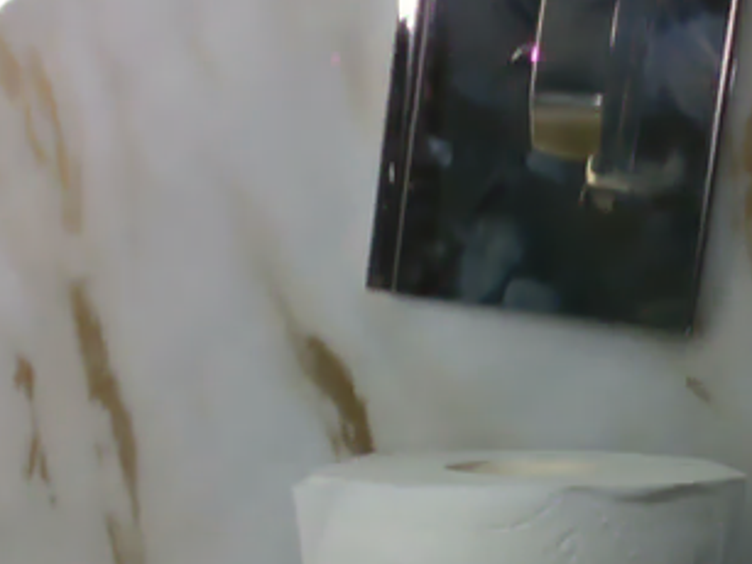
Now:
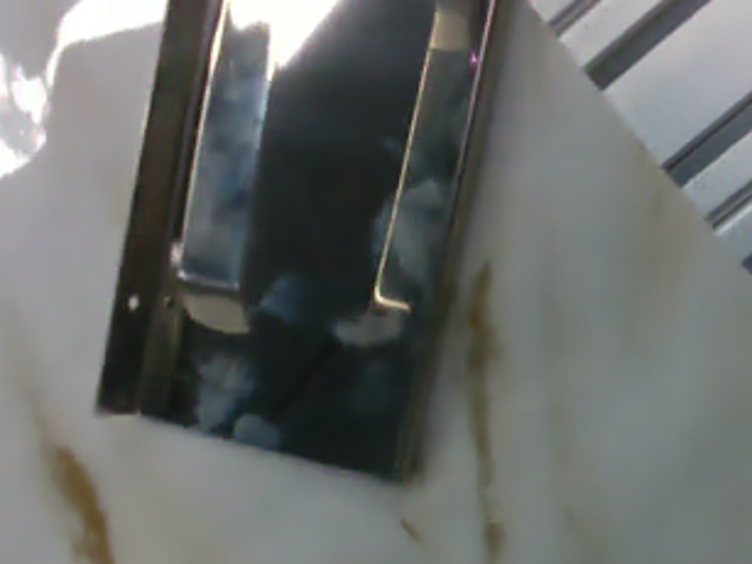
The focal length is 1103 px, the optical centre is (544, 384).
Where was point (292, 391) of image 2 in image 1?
[566, 249]
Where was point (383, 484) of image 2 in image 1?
[665, 342]
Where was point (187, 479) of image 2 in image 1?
[451, 356]
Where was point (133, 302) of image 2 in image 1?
[391, 173]
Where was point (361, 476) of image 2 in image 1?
[639, 337]
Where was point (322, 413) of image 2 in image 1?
[600, 270]
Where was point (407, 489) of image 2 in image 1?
[691, 345]
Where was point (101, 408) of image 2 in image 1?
[369, 283]
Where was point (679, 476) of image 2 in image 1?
out of view
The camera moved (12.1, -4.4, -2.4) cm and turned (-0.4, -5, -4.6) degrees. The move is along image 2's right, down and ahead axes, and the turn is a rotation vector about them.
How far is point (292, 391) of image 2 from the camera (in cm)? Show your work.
Same point in image 1: (566, 249)
Lens distortion: small
Without the rotation = (566, 249) rotated by (0.4, 5, 4.6) degrees = (674, 246)
Disparity in x = 674 - 292 = 382 px
Pixels from centre = 674 - 544 = 130 px
Depth = (focal length * move right - pixels from centre * move ahead) / disparity = (1103 * 12.1 - 130 * (-2.4)) / 382 = (13346.3 - (-312)) / 382 = 13658.3 / 382 = 35.8 cm
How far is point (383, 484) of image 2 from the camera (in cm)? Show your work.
Same point in image 1: (665, 342)
Lens distortion: small
Without the rotation = (665, 342) rotated by (0.4, 5, 4.6) degrees = (767, 348)
Disparity in x = 767 - 383 = 384 px
Pixels from centre = 767 - 544 = 223 px
Depth = (focal length * move right - pixels from centre * move ahead) / disparity = (1103 * 12.1 - 223 * (-2.4)) / 384 = (13346.3 - (-535.2)) / 384 = 13881.5 / 384 = 36.1 cm
